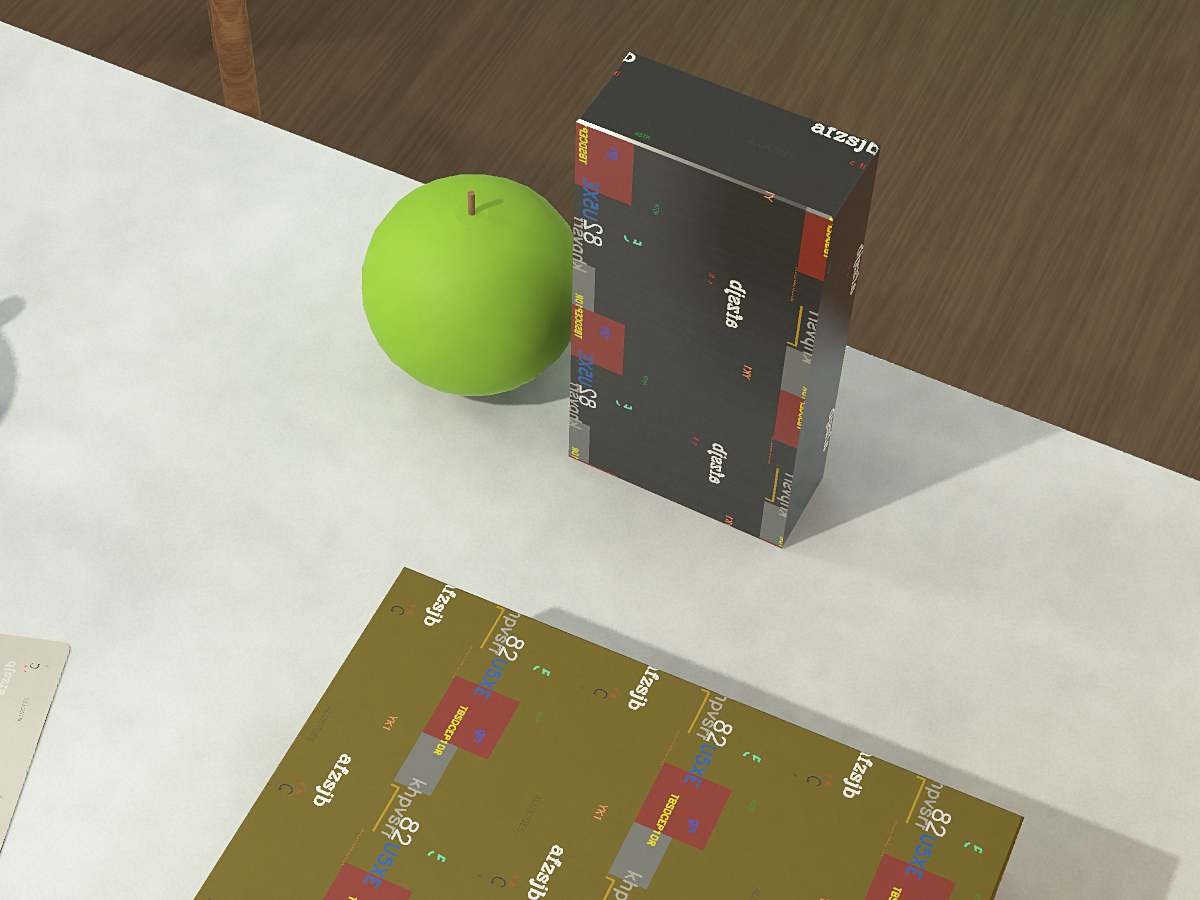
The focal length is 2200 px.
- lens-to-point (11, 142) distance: 90 centimeters
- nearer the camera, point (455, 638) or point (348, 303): point (455, 638)
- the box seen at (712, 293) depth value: 70 centimeters
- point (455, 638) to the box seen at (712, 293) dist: 14 centimeters
